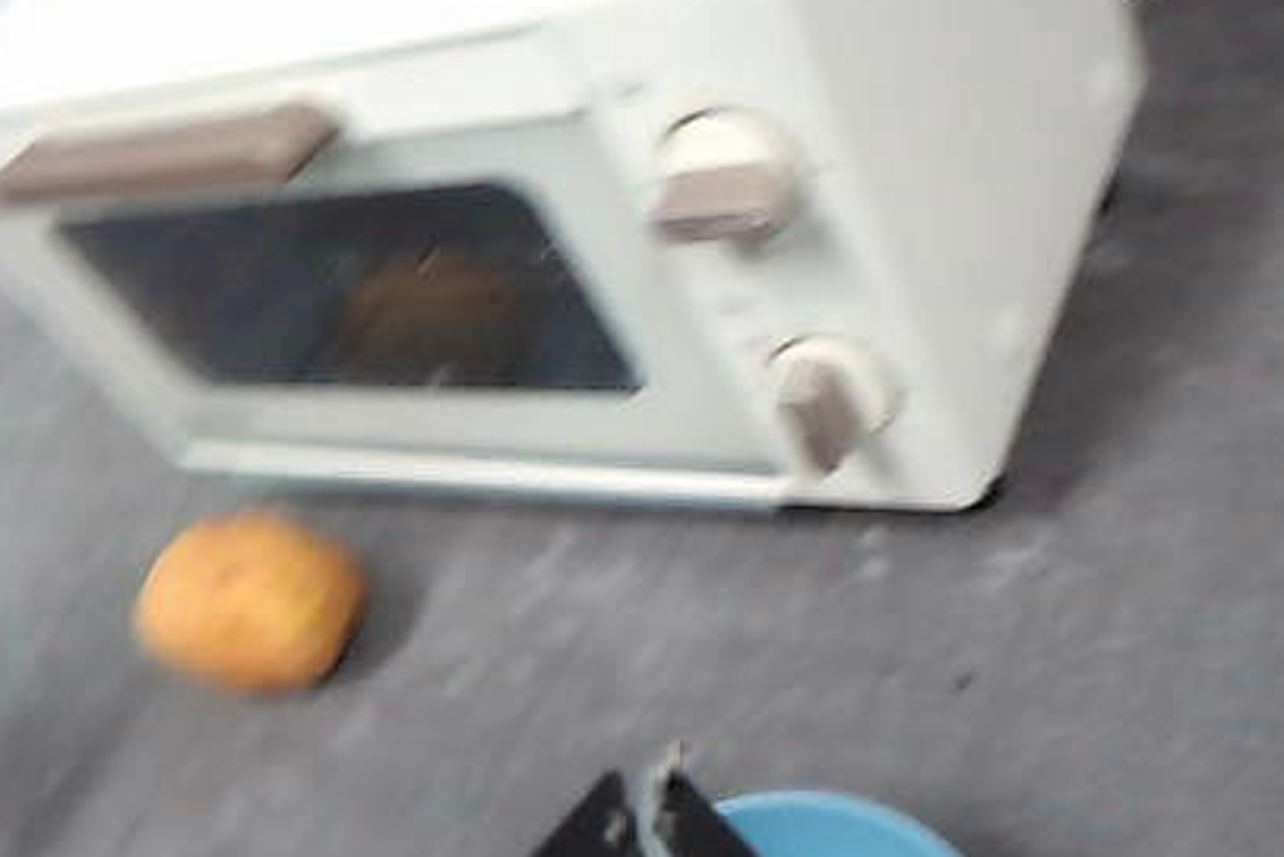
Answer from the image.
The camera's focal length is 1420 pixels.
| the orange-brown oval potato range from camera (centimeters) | 49 |
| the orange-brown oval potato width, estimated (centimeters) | 8 |
